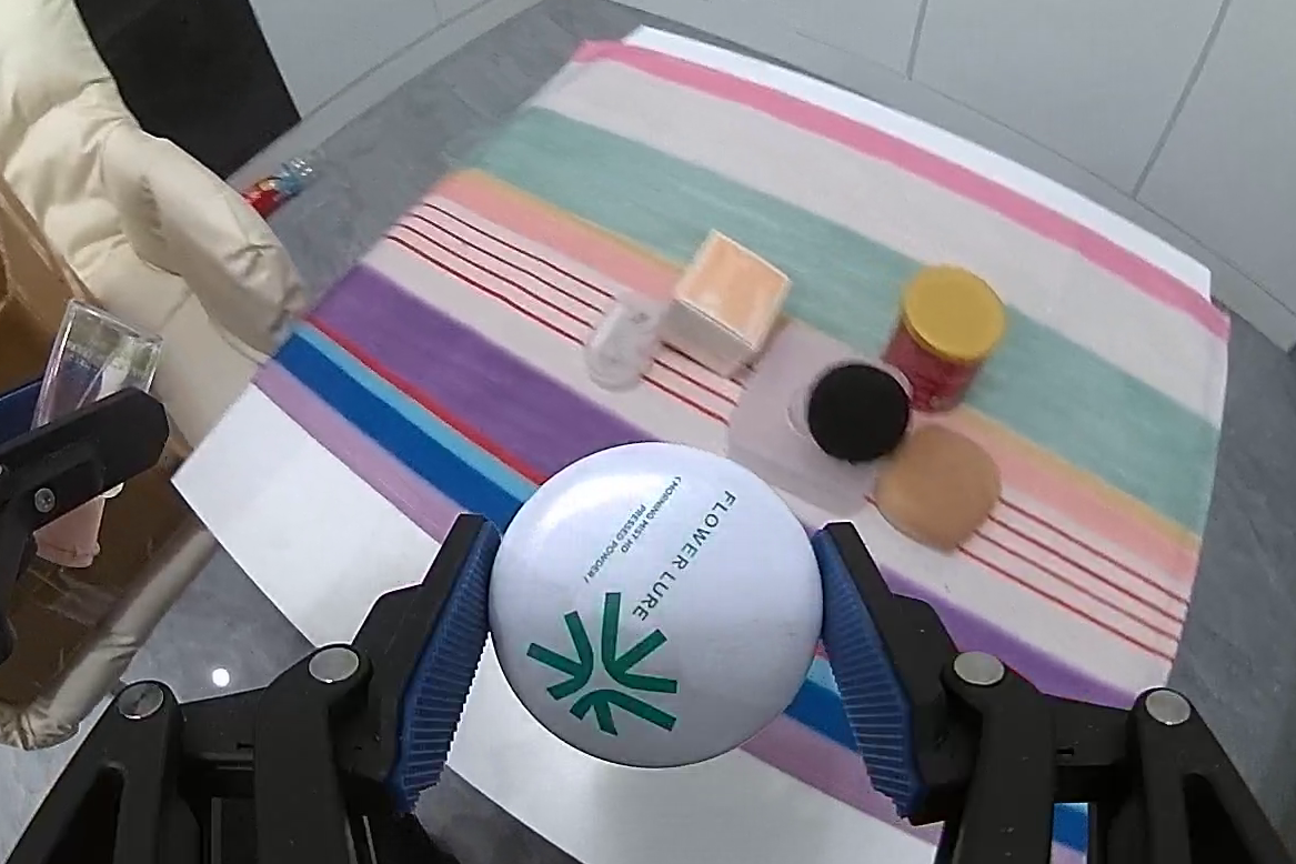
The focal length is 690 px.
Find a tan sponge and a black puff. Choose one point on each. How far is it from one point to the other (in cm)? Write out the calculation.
Tan sponge: at (937, 488), depth ≈ 31.6 cm
Black puff: at (857, 413), depth ≈ 31.8 cm
Offset across the image ≈ 5.8 cm
Depth offset = 31.8 - 31.6 = 0.2 cm
Straight-line distance = √(offset across the image² + depth offset²) = √(5.8² + 0.2²) = 5.8 cm
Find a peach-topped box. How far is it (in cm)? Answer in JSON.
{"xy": [730, 302], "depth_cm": 34.4}
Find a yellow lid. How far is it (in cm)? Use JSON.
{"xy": [948, 335], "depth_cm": 31.3}
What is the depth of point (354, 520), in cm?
33.9
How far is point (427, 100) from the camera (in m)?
1.288
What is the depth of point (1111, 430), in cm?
34.1
